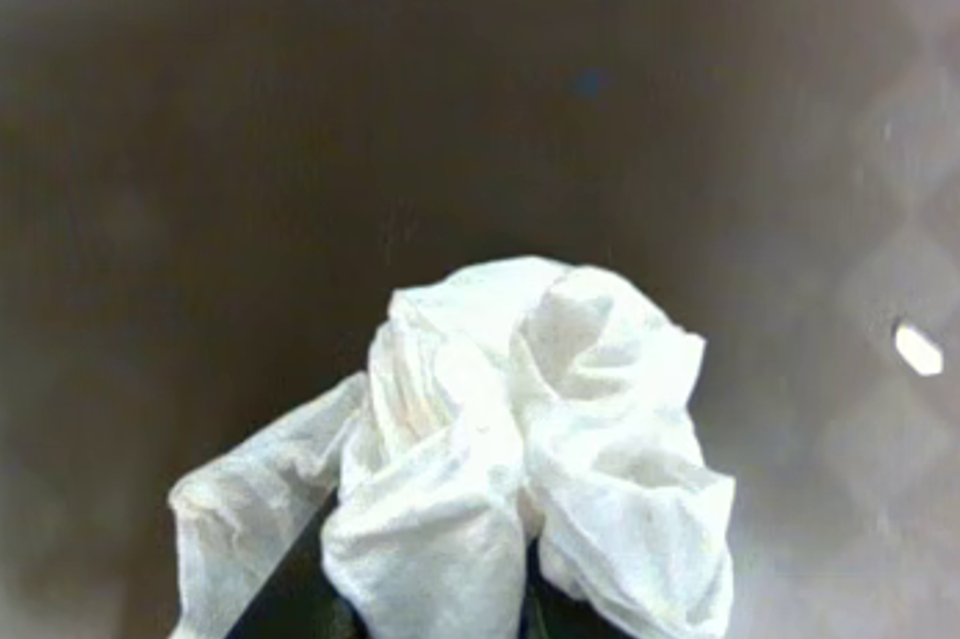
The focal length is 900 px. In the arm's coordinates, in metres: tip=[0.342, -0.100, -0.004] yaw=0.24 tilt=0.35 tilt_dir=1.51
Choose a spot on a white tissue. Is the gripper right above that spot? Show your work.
White tissue: at (576, 391)
Spot straight below the gripper: (417, 530)
Offset right in the image ≈ 0.014 m
Offset up in the image ≈ 0.018 m
Image right, in the arm's axes = (cos(yaw), sin(yaw)) = (cos(0.24), sin(0.24)) = (0.971, 0.238)
Image up, in the arm's axes = (-sin(yaw), cos(yaw)) = (-0.238, 0.971)
Move = offset right · image right + offset up · image up = 0.014 · (0.971, 0.238) + 0.018 · (-0.238, 0.971) = (0.009, 0.021) m
Goal = tip + move = (0.342, -0.100) + (0.009, 0.021) = (0.351, -0.079) m
Distance to move = √(0.009² + 0.021²) = 0.023 m
Lined up (within 0.02 m)? 0.023 ≥ 0.02, so no
